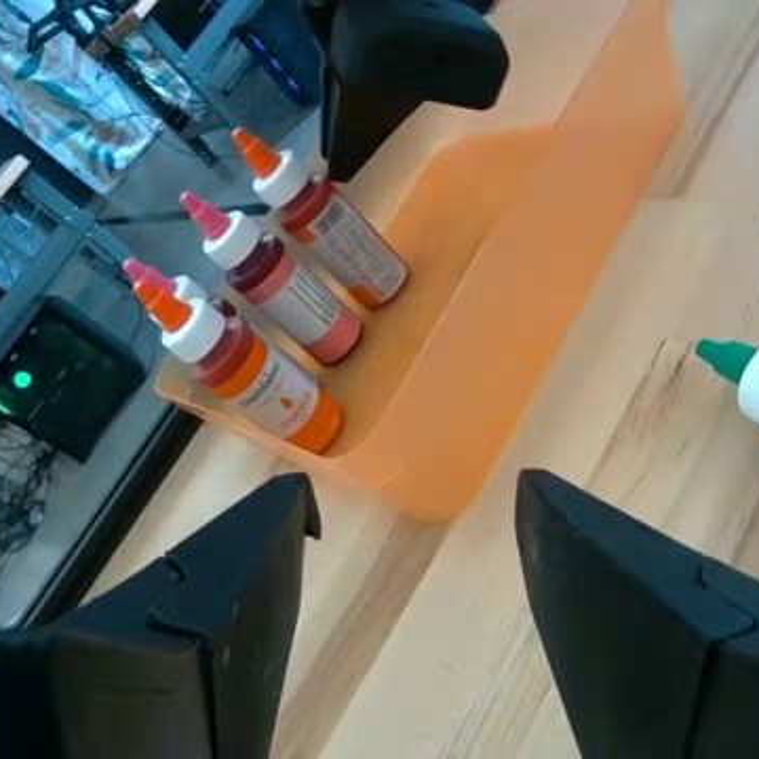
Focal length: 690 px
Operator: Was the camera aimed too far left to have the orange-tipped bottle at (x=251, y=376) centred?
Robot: no
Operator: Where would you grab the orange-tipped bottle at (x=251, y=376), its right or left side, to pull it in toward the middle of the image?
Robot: right
